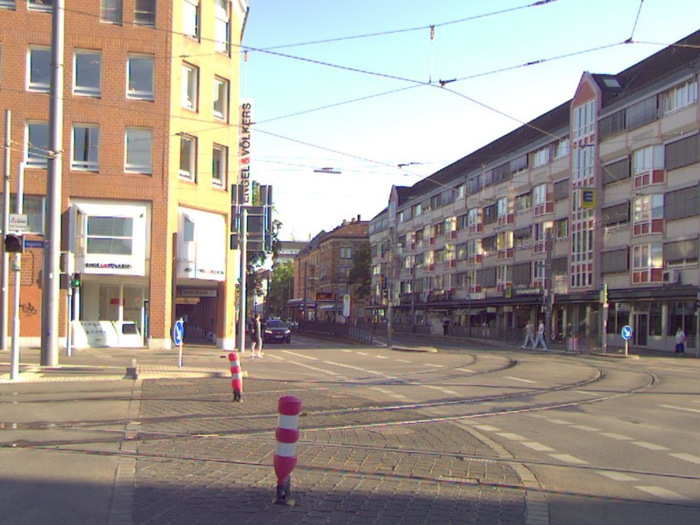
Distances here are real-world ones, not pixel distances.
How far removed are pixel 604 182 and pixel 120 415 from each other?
5135cm

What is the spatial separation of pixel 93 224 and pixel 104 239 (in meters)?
0.75

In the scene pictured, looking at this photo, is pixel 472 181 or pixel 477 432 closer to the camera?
pixel 477 432

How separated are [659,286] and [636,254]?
3.98 meters

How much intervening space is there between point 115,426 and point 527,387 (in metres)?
9.65

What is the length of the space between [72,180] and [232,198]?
7.26 metres

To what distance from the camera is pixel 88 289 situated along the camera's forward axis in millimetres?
35307

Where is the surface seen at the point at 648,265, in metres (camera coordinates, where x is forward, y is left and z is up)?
(50.12, -18.64, -0.29)

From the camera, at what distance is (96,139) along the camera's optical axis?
105 feet

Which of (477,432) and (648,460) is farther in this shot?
(477,432)

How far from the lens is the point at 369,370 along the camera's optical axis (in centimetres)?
1911

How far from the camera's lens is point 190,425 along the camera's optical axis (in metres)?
9.04

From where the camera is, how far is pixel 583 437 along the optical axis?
30.4ft

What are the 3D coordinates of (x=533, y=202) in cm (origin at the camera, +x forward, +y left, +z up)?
(6455, -1496, 471)

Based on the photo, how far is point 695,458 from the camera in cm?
837

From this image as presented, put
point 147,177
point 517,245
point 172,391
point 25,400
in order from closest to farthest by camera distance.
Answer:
1. point 25,400
2. point 172,391
3. point 147,177
4. point 517,245

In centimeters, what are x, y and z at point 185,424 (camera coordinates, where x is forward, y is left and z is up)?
(902, 210, -199)

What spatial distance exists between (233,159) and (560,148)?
3257 cm

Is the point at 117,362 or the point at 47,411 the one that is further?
the point at 117,362

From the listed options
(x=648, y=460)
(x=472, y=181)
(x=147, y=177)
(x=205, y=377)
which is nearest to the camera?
(x=648, y=460)

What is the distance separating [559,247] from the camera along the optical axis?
6103 centimetres

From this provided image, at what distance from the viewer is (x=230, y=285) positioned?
36.8 m

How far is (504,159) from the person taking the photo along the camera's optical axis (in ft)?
229
